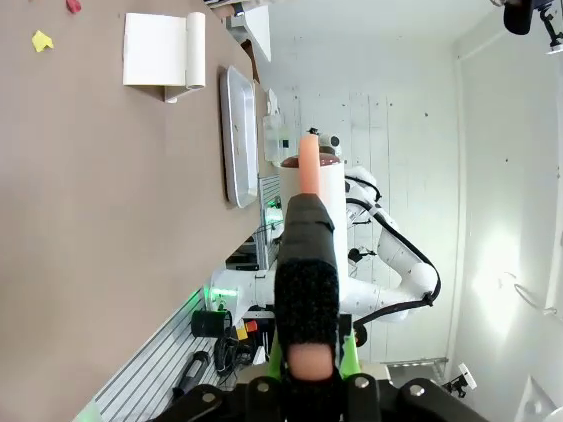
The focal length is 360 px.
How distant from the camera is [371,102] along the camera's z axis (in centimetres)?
393.3

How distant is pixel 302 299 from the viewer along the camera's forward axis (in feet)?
0.300

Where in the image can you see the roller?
[309, 210]

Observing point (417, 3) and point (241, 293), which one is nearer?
point (241, 293)

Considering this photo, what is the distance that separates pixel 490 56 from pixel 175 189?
3.385 m

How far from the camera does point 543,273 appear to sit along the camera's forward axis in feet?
6.855

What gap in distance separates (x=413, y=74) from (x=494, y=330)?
2876 millimetres

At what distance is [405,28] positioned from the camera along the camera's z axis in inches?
139.02

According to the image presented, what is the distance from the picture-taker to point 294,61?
4.025 metres

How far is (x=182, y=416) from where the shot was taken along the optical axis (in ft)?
0.271

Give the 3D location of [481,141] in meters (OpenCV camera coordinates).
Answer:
(1.989, -0.710, 3.210)

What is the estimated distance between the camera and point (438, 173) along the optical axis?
3.887 meters

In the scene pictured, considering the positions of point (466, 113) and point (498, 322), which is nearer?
point (498, 322)

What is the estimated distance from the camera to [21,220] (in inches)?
9.62

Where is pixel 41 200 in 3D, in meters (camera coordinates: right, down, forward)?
(-0.210, -0.011, 0.271)

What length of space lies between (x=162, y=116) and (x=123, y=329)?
0.319 metres

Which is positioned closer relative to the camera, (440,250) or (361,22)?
(361,22)

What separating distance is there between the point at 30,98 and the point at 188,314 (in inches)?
31.50
